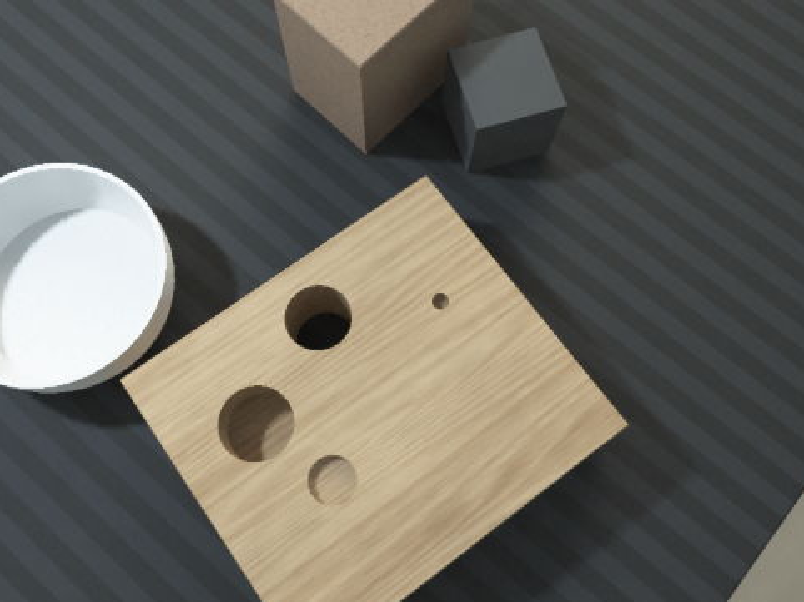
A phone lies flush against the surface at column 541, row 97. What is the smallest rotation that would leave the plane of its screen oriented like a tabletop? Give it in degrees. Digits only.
0

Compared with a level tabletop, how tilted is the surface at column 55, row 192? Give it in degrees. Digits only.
77

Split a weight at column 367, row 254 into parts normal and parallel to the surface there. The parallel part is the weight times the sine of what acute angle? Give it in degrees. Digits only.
0

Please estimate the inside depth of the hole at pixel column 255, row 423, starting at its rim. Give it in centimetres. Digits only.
2.1

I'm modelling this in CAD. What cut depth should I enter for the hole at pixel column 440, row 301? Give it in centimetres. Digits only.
0.5

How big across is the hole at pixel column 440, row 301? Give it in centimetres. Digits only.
0.7

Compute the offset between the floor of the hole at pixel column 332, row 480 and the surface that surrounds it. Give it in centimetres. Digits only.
0.4

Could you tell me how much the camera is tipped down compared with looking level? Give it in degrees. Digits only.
73

